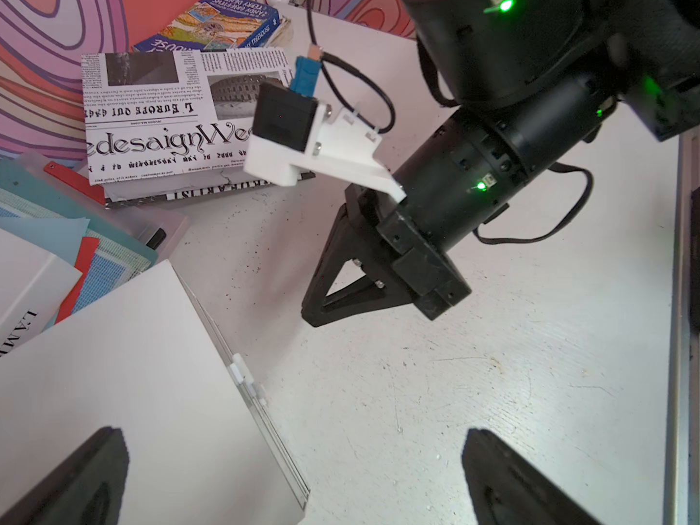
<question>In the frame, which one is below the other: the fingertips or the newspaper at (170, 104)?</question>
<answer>the fingertips</answer>
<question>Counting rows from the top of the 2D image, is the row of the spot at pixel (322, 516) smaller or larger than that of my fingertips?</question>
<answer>larger</answer>
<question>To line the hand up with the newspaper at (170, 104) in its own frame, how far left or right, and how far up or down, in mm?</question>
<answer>left by 165 millimetres, then up by 71 millimetres</answer>
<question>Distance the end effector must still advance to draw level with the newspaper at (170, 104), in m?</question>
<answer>0.363 metres</answer>
